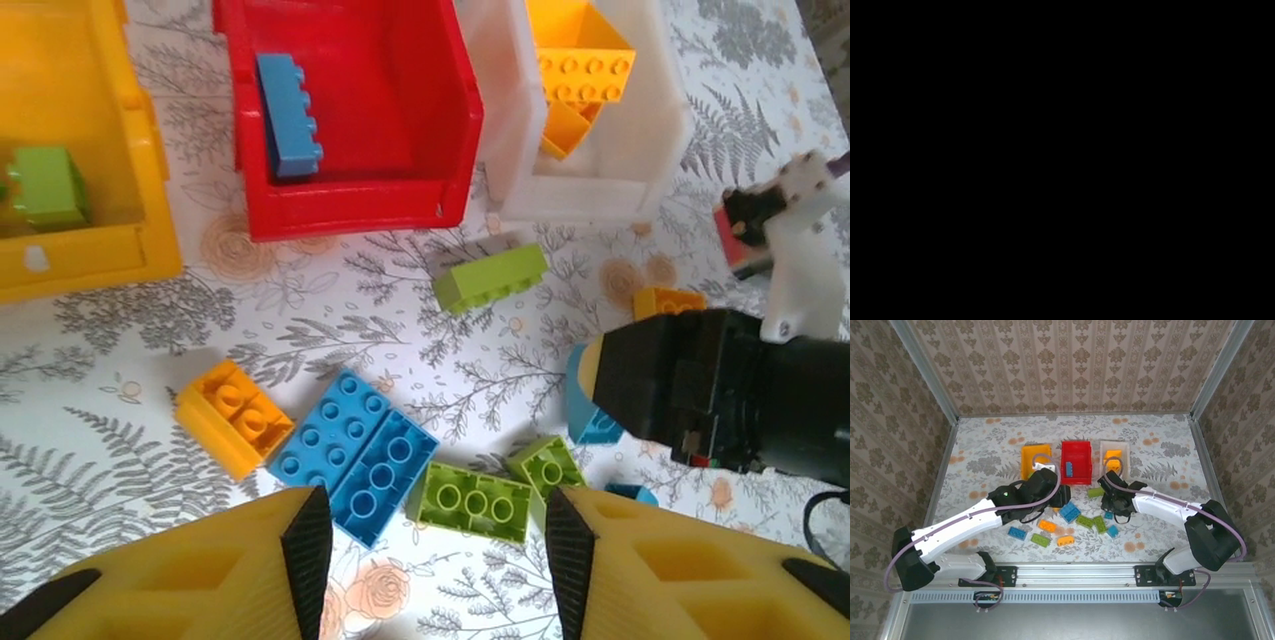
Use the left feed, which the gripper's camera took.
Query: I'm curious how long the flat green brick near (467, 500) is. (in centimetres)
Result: 6.7 centimetres
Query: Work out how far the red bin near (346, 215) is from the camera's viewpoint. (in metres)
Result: 0.273 metres
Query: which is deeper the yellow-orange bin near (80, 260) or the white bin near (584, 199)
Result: The white bin
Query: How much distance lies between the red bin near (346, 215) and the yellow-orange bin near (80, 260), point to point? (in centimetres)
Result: 12.3 centimetres
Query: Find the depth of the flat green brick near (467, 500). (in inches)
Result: 10.8 inches
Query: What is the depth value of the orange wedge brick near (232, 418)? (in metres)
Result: 0.243 metres
